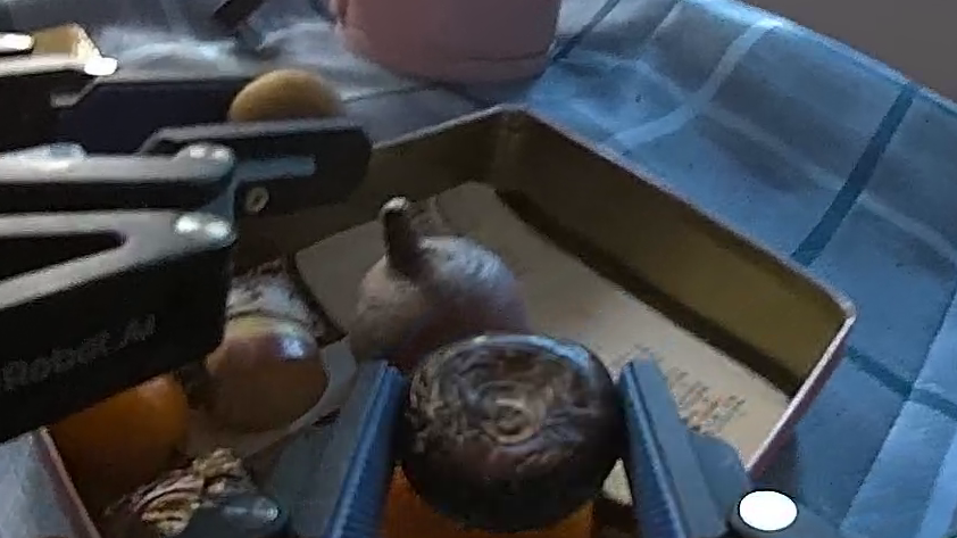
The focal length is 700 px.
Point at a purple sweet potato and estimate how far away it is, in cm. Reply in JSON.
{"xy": [437, 295], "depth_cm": 16.9}
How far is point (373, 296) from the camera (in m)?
0.175
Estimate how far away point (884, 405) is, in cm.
22.3
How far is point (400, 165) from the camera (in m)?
0.232
